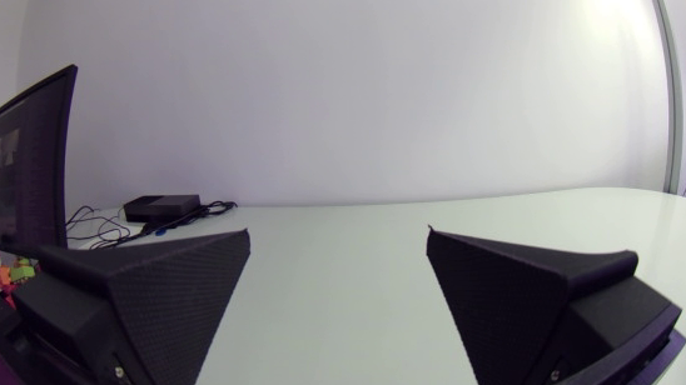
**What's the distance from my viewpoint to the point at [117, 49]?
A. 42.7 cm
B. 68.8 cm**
B

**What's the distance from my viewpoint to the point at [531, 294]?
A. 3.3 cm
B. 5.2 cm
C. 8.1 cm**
B

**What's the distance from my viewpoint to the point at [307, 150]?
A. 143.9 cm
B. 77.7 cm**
B

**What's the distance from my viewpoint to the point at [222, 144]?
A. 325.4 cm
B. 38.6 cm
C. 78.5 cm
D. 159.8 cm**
C

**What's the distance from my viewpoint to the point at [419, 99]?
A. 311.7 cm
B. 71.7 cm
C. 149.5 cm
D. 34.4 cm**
B

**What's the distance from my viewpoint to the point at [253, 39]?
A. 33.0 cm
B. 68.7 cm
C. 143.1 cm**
B

